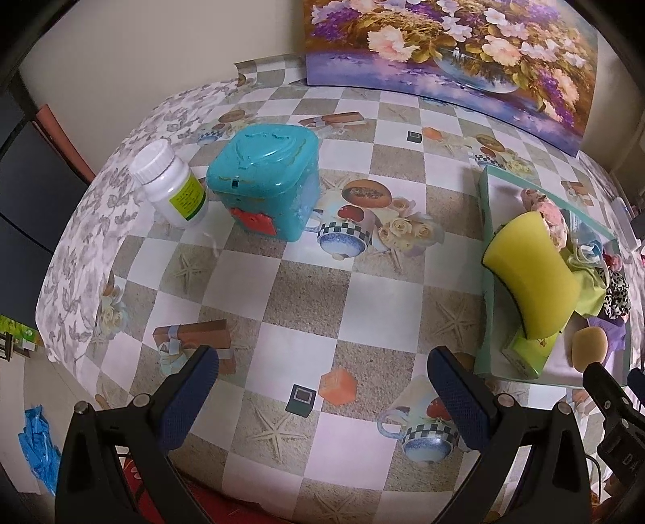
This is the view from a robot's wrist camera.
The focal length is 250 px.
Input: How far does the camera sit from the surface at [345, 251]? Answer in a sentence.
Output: The surface at [345, 251] appears at a camera distance of 22.8 centimetres.
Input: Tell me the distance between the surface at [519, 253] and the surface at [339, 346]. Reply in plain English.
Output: Straight-line distance, the surface at [519, 253] to the surface at [339, 346]: 16.3 centimetres.
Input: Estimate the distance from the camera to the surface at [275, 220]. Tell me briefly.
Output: The surface at [275, 220] is at a depth of 19.4 centimetres.
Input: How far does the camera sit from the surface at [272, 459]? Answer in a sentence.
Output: In this image, the depth of the surface at [272, 459] is roughly 16.0 centimetres.
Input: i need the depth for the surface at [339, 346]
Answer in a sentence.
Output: The surface at [339, 346] has a depth from the camera of 19.5 centimetres.
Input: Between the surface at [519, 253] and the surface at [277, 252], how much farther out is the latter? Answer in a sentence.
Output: The extra depth of the surface at [277, 252] over the surface at [519, 253] is 9.2 centimetres.
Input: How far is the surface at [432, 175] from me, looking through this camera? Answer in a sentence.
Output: The distance from the camera to the surface at [432, 175] is 25.3 centimetres.
